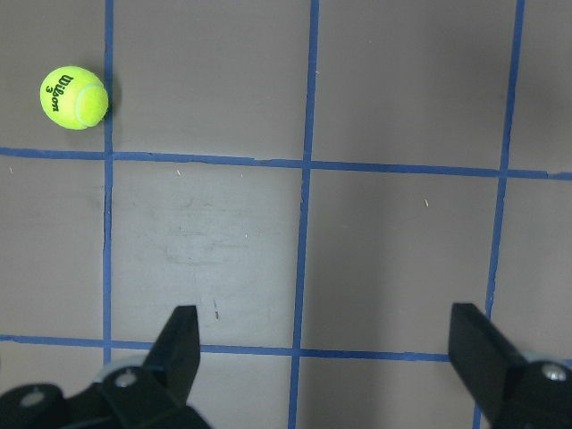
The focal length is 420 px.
- how far forward must the claw go to be level with the tennis ball
Roughly is fine.
- 30 cm from the fingertips.
- If you want to line up with the tennis ball, is it a left or a right move?
- Confirmed: left.
